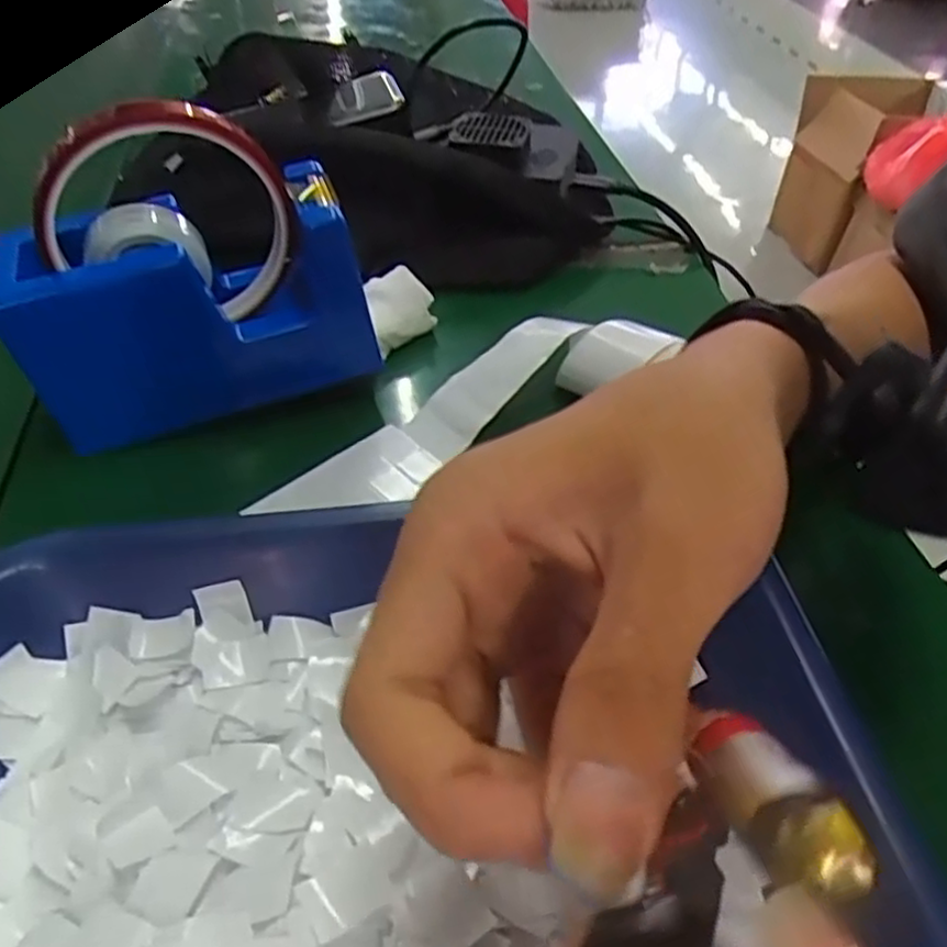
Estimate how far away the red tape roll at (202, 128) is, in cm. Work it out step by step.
Edges: (45, 163), (297, 235)
True size ~ 9.4 cm
Size in pixels = sqrt((297 - 45)**2 + (235 - 163)**2) = 262 px
Focal length ~ 760 px
Distance = focal length * true size / size in pixels = 760 * 9.4 / 262 = 27.3 cm
